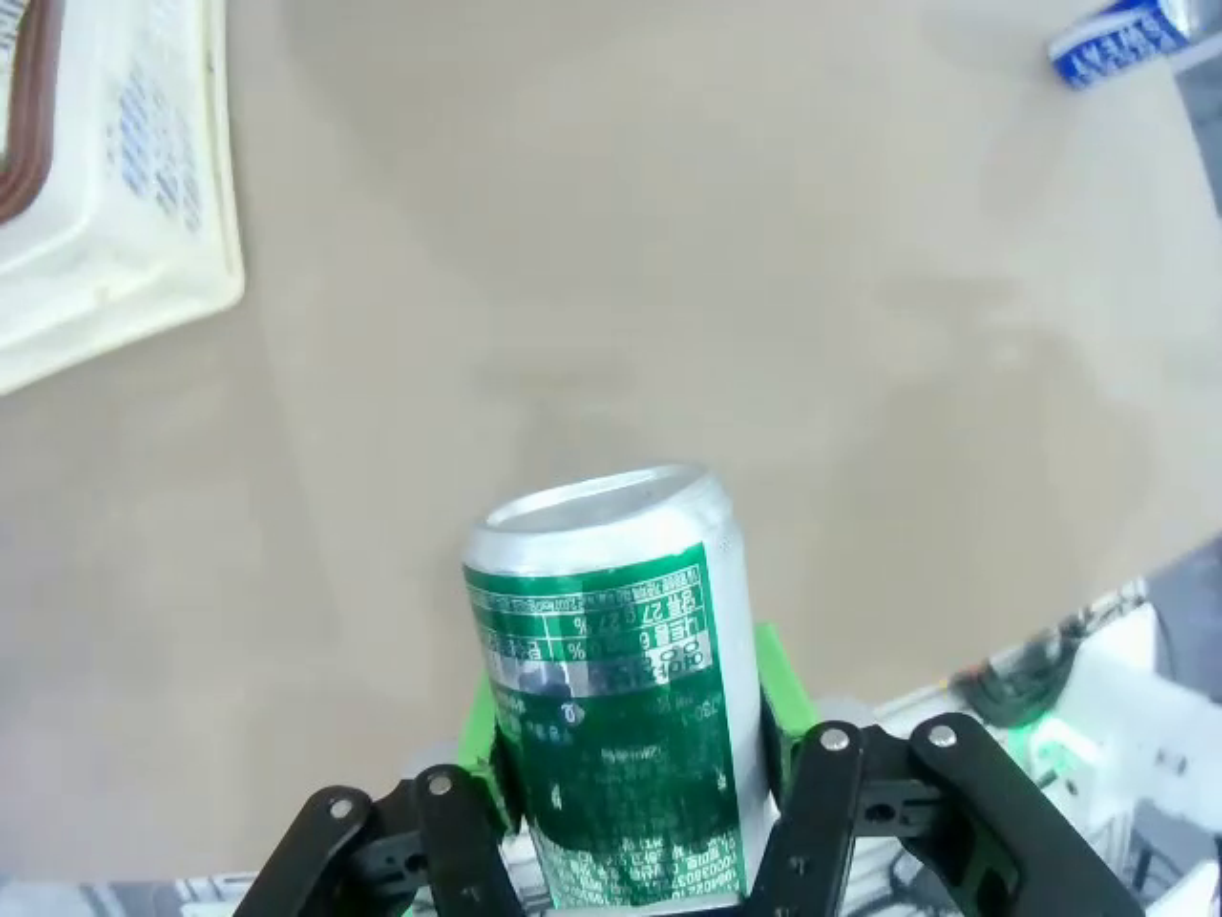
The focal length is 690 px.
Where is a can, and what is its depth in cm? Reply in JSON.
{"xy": [604, 581], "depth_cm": 10.5}
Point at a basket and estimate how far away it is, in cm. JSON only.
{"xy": [155, 266], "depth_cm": 24.9}
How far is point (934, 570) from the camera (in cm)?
44.9
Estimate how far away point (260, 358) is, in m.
0.336
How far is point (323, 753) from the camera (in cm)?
35.1
